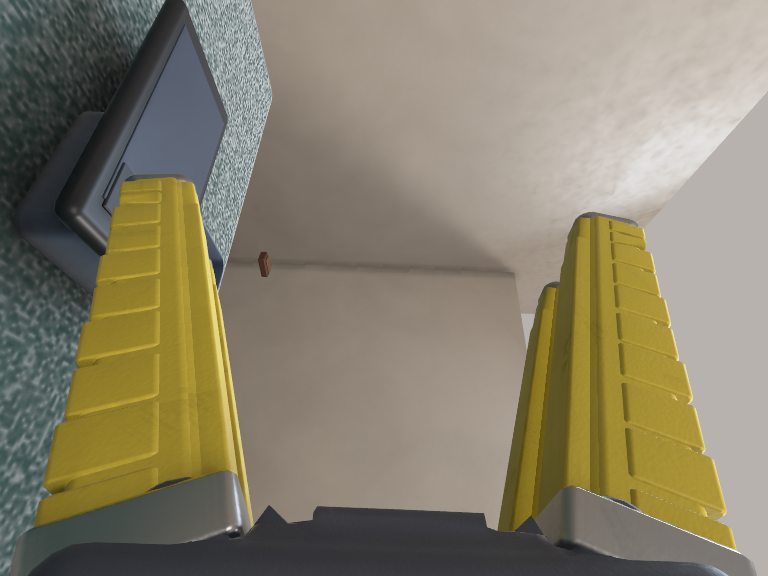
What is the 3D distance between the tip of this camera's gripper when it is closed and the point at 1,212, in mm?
184

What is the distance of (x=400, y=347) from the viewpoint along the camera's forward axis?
166.1 cm

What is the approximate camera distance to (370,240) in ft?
5.537

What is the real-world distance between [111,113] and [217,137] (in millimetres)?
113

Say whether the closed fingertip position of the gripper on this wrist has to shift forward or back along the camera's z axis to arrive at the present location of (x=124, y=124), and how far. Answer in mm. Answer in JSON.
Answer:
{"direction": "forward", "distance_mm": 55}

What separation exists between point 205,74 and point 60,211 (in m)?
0.164

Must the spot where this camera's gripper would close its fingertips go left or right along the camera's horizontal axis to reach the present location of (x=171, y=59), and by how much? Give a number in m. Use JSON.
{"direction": "left", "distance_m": 0.126}

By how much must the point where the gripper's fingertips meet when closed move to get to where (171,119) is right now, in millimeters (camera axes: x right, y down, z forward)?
(-127, -86, 96)

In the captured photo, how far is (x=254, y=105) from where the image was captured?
21.03 inches

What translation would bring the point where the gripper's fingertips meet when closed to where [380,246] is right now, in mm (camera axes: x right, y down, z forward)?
(-15, -161, 1575)

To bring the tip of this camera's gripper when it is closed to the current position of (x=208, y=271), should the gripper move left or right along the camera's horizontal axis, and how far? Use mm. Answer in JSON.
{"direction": "left", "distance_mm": 44}

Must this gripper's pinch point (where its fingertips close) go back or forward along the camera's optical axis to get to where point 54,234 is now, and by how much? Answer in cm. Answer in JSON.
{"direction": "forward", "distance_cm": 4.8}

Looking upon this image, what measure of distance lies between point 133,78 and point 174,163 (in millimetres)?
49

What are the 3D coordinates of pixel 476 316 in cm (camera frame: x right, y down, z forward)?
(39.7, 12.2, 174.1)

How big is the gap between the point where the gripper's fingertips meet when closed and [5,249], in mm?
184

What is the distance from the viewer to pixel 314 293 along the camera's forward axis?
1.781m

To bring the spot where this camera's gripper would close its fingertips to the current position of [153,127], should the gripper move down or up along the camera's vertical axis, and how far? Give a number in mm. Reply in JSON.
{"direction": "up", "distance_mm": 74}

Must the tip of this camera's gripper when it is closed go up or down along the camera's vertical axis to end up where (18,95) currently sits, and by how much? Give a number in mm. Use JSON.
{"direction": "up", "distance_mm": 77}

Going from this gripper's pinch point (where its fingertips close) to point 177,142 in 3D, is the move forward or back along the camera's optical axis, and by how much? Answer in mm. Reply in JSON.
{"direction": "forward", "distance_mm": 103}

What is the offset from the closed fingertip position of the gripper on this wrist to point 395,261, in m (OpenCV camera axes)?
(0.051, -0.104, 1.668)
